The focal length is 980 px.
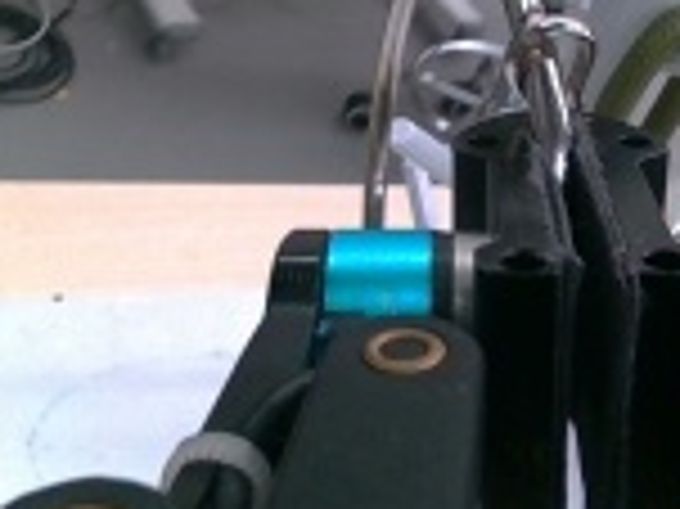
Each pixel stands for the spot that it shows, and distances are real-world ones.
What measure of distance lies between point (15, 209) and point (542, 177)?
34.3cm

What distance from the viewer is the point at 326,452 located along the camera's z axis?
0.063 metres

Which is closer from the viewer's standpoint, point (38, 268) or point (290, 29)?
point (38, 268)

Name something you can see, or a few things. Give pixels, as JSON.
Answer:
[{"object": "metal key ring", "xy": [493, 42]}]

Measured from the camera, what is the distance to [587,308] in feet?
0.288

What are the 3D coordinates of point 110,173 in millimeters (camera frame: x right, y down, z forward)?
(-310, -115, 1381)

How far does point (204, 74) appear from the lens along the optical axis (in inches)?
62.84

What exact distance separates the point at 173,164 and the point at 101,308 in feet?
3.570

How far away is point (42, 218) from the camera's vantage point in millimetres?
410

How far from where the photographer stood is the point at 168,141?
1.465 meters

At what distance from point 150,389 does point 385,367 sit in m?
0.283

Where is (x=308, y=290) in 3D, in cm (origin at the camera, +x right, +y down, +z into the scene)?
(-0.3, 0.3, 8.8)

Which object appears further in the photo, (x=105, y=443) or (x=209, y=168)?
(x=209, y=168)

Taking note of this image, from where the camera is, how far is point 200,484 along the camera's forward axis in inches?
2.58

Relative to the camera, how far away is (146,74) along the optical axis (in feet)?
5.102

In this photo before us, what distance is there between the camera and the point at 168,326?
36.6 cm

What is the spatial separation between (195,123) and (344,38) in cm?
41.6
